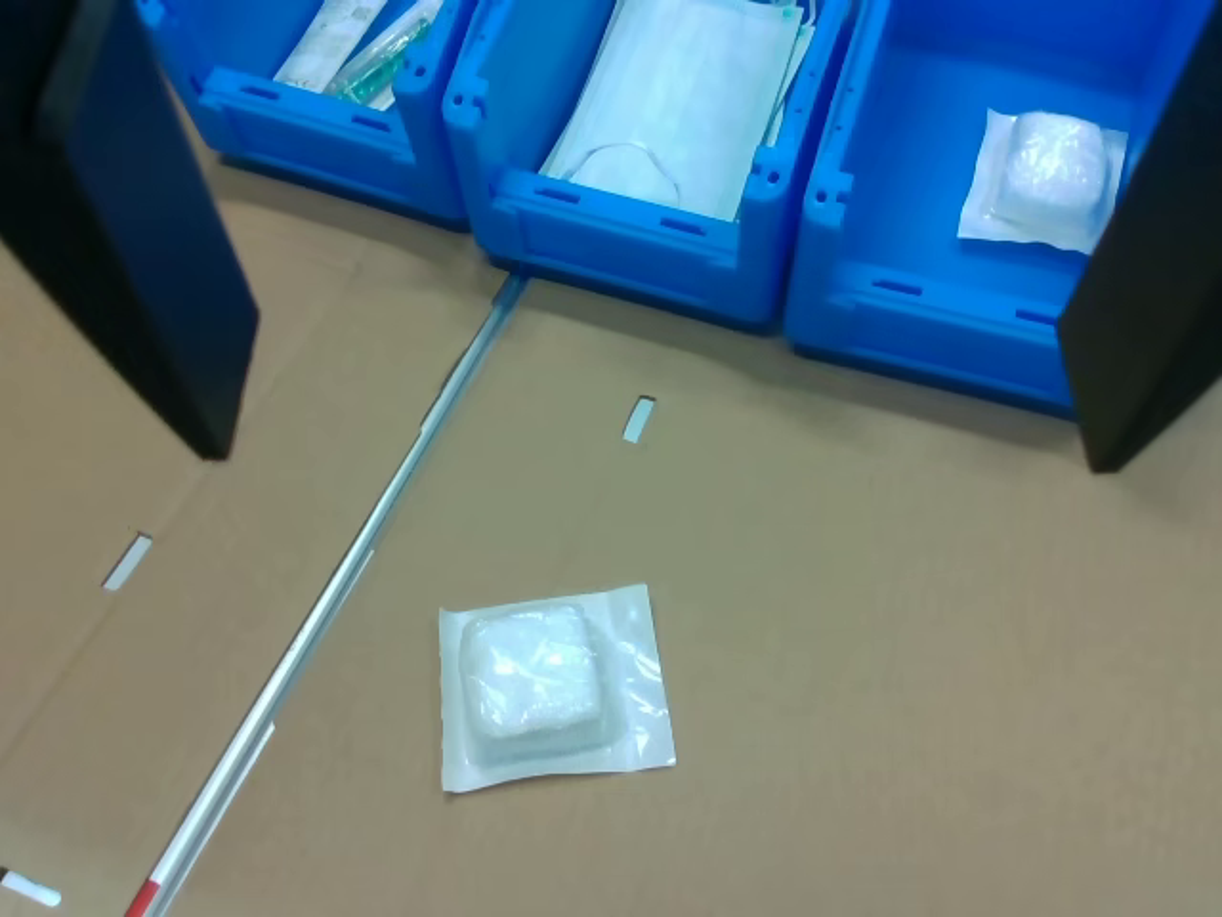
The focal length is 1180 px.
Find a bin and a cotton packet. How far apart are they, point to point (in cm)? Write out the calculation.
Bin: at (222, 48), depth ≈ 59.0 cm
Cotton packet: at (554, 688), depth ≈ 42.6 cm
Difference in the image plane ≈ 33.4 cm
Depth difference = 59.0 - 42.6 = 16.4 cm
Straight-line distance = √(difference in the image plane² + depth difference²) = √(33.4² + 16.4²) = 37.2 cm
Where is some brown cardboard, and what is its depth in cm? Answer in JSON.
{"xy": [940, 639], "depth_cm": 47.1}
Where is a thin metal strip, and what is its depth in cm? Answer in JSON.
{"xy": [252, 734], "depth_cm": 44.4}
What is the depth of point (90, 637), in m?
0.466
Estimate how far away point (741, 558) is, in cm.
49.1
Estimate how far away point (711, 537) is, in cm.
49.7
